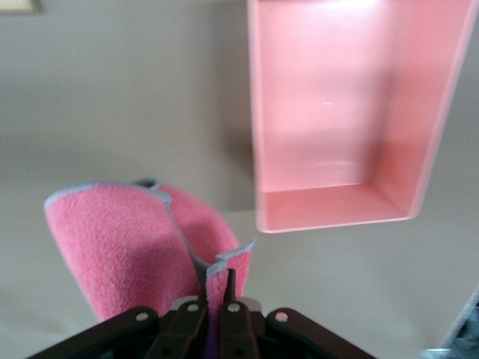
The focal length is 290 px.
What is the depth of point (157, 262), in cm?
15.1
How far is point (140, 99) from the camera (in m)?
0.427
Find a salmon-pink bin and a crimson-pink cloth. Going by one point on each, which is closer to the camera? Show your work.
Salmon-pink bin: at (355, 76), depth ≈ 43.3 cm
Crimson-pink cloth: at (138, 244), depth ≈ 15.2 cm
Depths: 15.2 < 43.3
Closer: crimson-pink cloth
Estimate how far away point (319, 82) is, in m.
0.433
